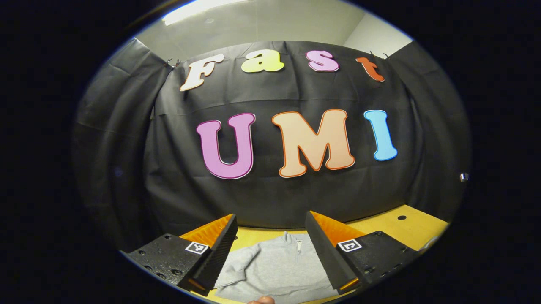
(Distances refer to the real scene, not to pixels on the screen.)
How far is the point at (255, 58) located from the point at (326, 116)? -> 55.5 centimeters.
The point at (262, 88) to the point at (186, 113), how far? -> 42.4 centimeters.
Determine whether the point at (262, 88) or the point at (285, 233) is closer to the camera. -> The point at (285, 233).
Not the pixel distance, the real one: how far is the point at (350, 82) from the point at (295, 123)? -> 44.7 centimeters.
